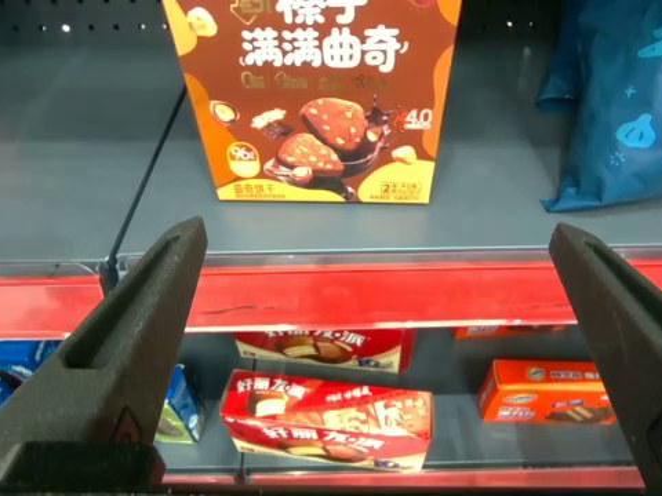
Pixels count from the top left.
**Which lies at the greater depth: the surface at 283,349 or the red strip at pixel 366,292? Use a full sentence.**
Of the surface at 283,349 and the red strip at pixel 366,292, the more distant from the viewpoint is the surface at 283,349.

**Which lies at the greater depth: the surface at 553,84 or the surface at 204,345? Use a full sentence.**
Of the surface at 553,84 and the surface at 204,345, the more distant from the viewpoint is the surface at 204,345.

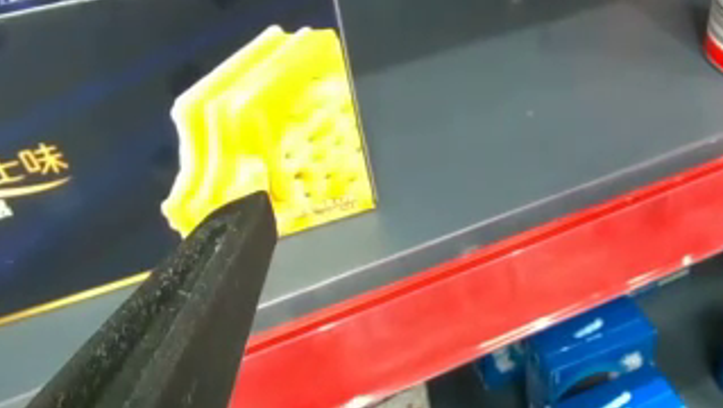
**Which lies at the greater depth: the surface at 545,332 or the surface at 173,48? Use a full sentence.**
Of the surface at 545,332 and the surface at 173,48, the more distant from the viewpoint is the surface at 545,332.

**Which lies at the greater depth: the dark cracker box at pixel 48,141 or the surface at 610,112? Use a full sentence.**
Of the dark cracker box at pixel 48,141 and the surface at 610,112, the more distant from the viewpoint is the surface at 610,112.

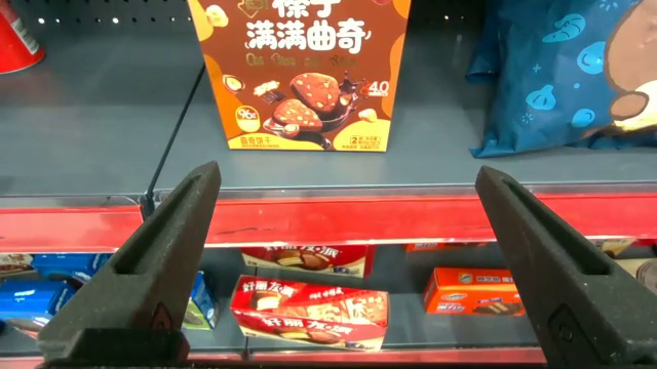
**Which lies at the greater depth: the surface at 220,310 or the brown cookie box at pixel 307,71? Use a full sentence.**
Of the surface at 220,310 and the brown cookie box at pixel 307,71, the more distant from the viewpoint is the surface at 220,310.

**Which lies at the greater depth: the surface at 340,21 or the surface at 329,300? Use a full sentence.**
Of the surface at 340,21 and the surface at 329,300, the more distant from the viewpoint is the surface at 329,300.

